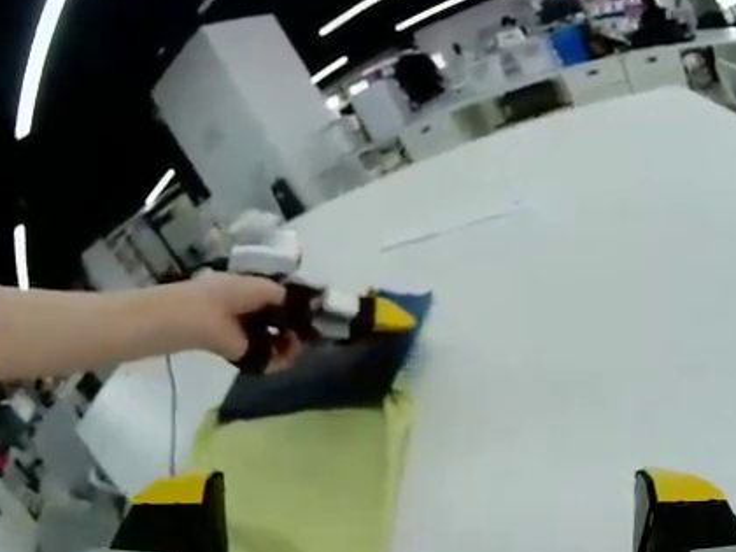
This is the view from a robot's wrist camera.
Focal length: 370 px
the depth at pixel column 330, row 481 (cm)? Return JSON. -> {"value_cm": 29.2}
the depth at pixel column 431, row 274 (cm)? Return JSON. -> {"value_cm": 50.2}
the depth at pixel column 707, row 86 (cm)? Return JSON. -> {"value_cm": 232.4}
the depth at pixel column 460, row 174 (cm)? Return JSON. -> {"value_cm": 82.4}
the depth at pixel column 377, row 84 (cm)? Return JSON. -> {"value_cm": 242.2}
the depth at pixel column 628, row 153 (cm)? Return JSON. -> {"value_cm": 48.6}
